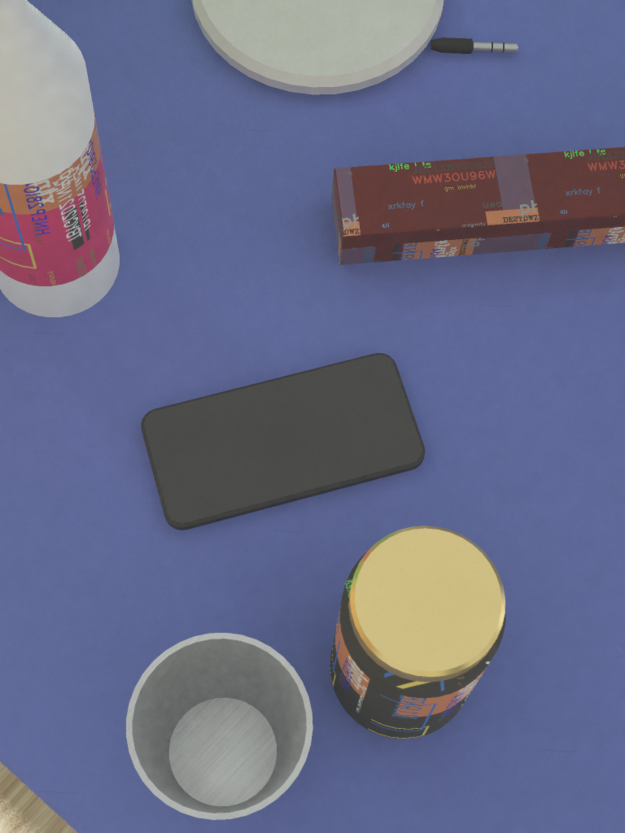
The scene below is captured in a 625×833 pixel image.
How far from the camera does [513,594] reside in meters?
0.826

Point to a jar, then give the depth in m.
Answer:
[416,630], 0.669 m

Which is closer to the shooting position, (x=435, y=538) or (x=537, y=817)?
(x=435, y=538)

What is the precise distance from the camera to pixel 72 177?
0.759 m

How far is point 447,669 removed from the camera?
66.3cm

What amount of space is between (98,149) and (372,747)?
0.350 m

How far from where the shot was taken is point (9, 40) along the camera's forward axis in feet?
2.211

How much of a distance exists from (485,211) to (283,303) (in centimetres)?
13.2

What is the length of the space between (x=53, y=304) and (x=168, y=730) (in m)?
0.259

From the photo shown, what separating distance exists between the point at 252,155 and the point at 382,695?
37.9 cm

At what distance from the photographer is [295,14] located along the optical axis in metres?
0.951

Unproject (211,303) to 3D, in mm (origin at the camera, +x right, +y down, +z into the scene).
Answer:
(-61, -68, 889)

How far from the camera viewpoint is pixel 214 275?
0.897m

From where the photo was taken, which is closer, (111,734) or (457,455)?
(111,734)

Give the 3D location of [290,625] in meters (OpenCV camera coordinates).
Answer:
(-0.012, 0.115, 0.815)

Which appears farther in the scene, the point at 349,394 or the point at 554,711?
the point at 349,394

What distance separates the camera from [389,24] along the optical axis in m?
0.950

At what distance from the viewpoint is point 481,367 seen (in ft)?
2.884

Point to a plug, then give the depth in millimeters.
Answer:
[470,45], 957 millimeters
